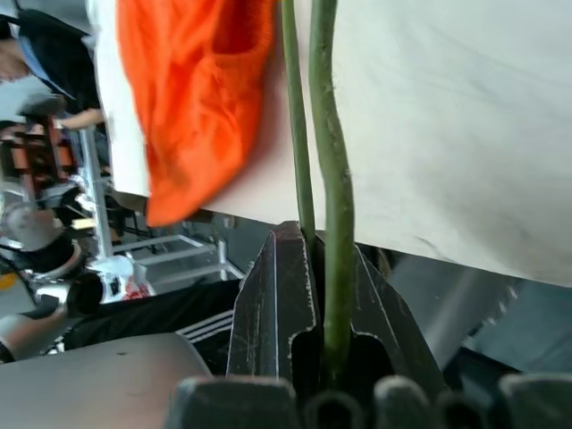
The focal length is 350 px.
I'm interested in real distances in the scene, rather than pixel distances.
**Question:** What's the spatial distance between point column 99, row 403 and point column 382, row 30? A rough figure will do.
**Answer:** Measured in 3D, the distance from point column 99, row 403 to point column 382, row 30 is 31 centimetres.

**Question:** What's the spatial distance between point column 169, row 185 and point column 64, row 329? A rough figure will do.
**Answer:** Measured in 3D, the distance from point column 169, row 185 to point column 64, row 329 is 23 centimetres.

**Question:** What's the spatial distance between point column 404, row 242 and point column 269, row 135? A rough figure will do.
**Answer:** Measured in 3D, the distance from point column 404, row 242 to point column 269, row 135 is 11 centimetres.

**Question:** What's the z-distance of point column 169, row 185 from the camera? A rough figure will do.
**Answer:** Point column 169, row 185 appears at a camera distance of 37 centimetres.

**Question:** Say which is more distant from the camera: point column 99, row 403 or point column 404, row 242.
**Answer:** Depth comparison of point column 99, row 403 and point column 404, row 242: the farther is point column 99, row 403.

**Question:** How far does point column 64, row 329 lie from the point of view of this shot? A rough figure will do.
**Answer:** Point column 64, row 329 is at a depth of 42 centimetres.

